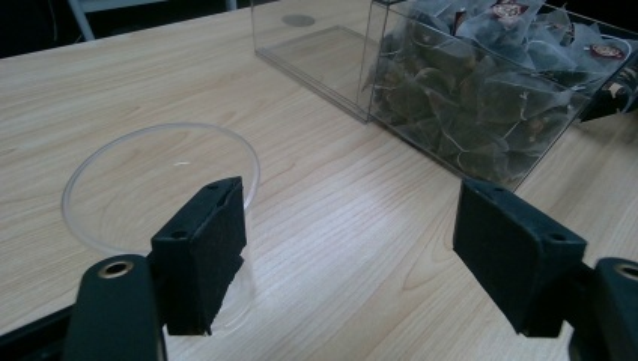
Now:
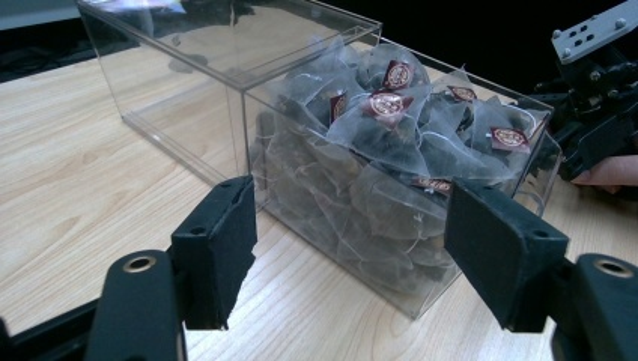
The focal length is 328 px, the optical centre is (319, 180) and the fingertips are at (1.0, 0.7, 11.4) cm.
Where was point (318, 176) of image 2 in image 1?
[434, 80]
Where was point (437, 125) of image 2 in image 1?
[542, 37]
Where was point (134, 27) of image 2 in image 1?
out of view
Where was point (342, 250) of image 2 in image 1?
[444, 146]
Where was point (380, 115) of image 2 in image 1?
[501, 17]
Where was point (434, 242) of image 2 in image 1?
[530, 125]
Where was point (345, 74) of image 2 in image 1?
[462, 1]
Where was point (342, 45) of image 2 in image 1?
out of view
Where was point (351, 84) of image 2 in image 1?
[470, 5]
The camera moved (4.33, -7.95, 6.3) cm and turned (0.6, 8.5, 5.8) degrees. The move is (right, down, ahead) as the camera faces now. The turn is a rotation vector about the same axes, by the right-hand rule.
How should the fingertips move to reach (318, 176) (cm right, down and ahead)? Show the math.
Match in image 1: (434, 80)
Lens distortion: small
Without the rotation = (434, 80) rotated by (-0.6, -8.5, -5.8) degrees = (372, 79)
Parallax in y = 79 - 176 = -97 px
Pixels from centre = 79 - 180 = -101 px
Depth = (focal length * move down - pixels from centre * move ahead) / parallax = (328 * (-7.95) - (-101) * 6.3) / (-97) = (-2607.6 - (-636.3)) / (-97) = -1971.3 / (-97) = 20.3 cm
Right of the camera = (x - centre x) * depth / focal length = (318 - 319) * 20.3 / 328 = -0.1 cm
Down from the camera = (y - centre y) * depth / focal length = (176 - 180) * 20.3 / 328 = -0.2 cm
From the fingertips = (right, down, depth) - fingertips = (-0.1, -0.2, 20.3) - (1.0, 0.7, 11.4) = (-1.1, -0.9, 8.9) cm
Between the fingers? no
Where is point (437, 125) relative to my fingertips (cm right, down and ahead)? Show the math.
Match in image 1: (542, 37)
Lens distortion: small
Without the rotation = (542, 37) rotated by (-0.6, -8.5, -5.8) degrees = (463, 35)
Parallax in y = 35 - 125 = -90 px
Pixels from centre = 35 - 180 = -145 px
Depth = (focal length * move down - pixels from centre * move ahead) / parallax = (328 * (-7.95) - (-145) * 6.3) / (-90) = (-2607.6 - (-913.5)) / (-90) = -1694.1 / (-90) = 18.8 cm
Right of the camera = (x - centre x) * depth / focal length = (437 - 319) * 18.8 / 328 = 6.8 cm
Down from the camera = (y - centre y) * depth / focal length = (125 - 180) * 18.8 / 328 = -3.2 cm
From the fingertips = (right, down, depth) - fingertips = (6.8, -3.2, 18.8) - (1.0, 0.7, 11.4) = (5.8, -3.9, 7.4) cm
Between the fingers? no
